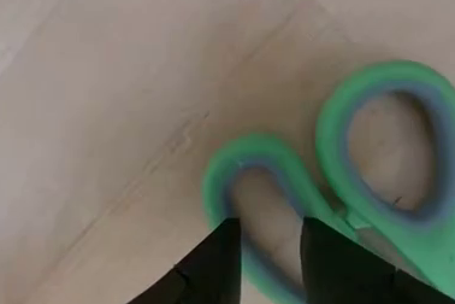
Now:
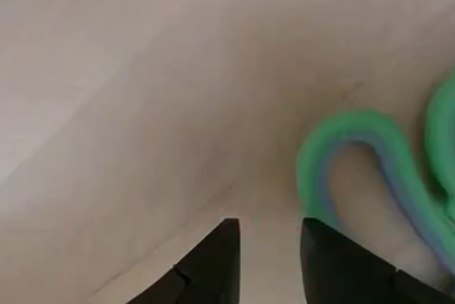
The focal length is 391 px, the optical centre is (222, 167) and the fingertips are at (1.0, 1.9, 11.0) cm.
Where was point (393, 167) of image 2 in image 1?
[289, 184]
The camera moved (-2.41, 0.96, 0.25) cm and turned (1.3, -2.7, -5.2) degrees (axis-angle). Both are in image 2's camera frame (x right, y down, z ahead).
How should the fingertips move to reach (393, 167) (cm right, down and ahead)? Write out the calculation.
In image 1: (289, 184)
Lens distortion: small
Without the rotation = (289, 184) rotated by (-1.3, 2.7, 5.2) degrees = (306, 200)
Disparity in x = 306 - 393 = -87 px
Pixels from centre = 306 - 222 = 84 px
Depth = (focal length · move right - pixels from centre · move ahead) / disparity = (391 · (-2.41) - 84 · 0.25) / (-87) = (-942.31 - 21) / (-87) = -963.31 / (-87) = 11.1 cm
Right of the camera = (x - centre x) · depth / focal length = (393 - 222) · 11.1 / 391 = 4.9 cm
Down from the camera = (y - centre y) · depth / focal length = (167 - 167) · 11.1 / 391 = 0.0 cm
Offset = (right, down, depth) - fingertips = (4.9, 0.0, 11.1) - (1.0, 1.9, 11.0) = (3.9, -1.9, 0.1) cm
Would the fingertips close on that exact spot? maybe
